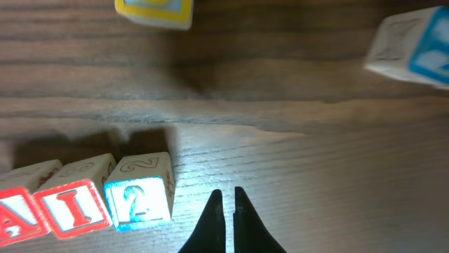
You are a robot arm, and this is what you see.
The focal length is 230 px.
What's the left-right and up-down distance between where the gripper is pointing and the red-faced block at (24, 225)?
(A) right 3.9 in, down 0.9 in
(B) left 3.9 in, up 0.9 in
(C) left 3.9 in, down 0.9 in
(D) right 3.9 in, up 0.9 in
C
